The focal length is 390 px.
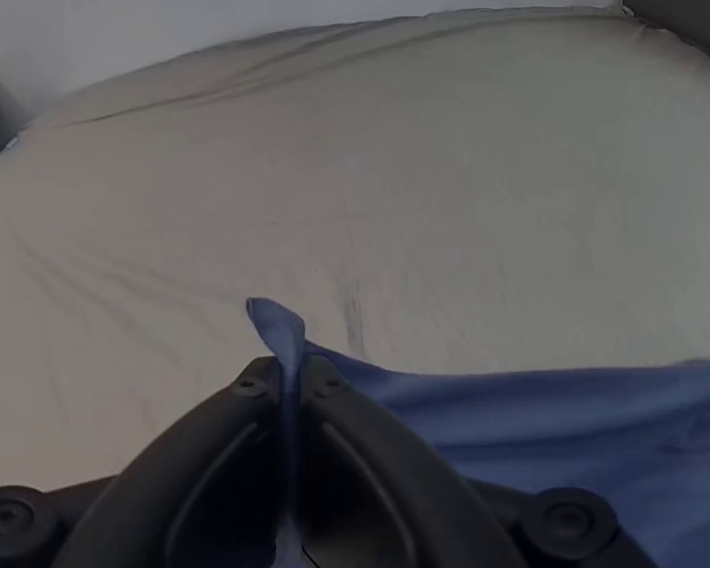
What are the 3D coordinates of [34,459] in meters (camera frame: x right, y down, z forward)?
(-0.259, 0.173, 0.243)

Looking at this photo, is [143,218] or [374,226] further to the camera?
[143,218]

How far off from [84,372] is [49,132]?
0.76 meters

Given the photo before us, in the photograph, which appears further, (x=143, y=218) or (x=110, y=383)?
(x=143, y=218)

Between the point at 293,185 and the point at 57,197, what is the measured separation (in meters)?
0.41

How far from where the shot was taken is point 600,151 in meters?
0.45

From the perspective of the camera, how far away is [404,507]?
62 millimetres

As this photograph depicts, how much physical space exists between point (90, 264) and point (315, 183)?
296mm

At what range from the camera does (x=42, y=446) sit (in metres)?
0.25

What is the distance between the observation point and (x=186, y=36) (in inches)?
34.01

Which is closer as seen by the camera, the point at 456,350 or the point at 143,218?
the point at 456,350

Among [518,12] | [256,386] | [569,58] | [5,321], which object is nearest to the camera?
[256,386]

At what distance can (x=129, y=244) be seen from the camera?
0.41 meters

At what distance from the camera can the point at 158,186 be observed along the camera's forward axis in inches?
19.26

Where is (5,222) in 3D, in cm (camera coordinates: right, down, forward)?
(-57.3, -6.8, 46.4)

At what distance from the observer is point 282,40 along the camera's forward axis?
2.820 ft

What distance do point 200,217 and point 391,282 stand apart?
244 millimetres

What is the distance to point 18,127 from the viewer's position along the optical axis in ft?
3.07

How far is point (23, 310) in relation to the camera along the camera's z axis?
1.141 ft

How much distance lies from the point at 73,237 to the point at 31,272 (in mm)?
77

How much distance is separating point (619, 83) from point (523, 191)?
44.6 centimetres

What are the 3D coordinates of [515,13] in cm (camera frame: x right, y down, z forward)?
(51.6, -75.3, 90.6)

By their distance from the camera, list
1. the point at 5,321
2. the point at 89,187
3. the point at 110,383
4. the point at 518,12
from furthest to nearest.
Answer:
the point at 518,12
the point at 89,187
the point at 5,321
the point at 110,383
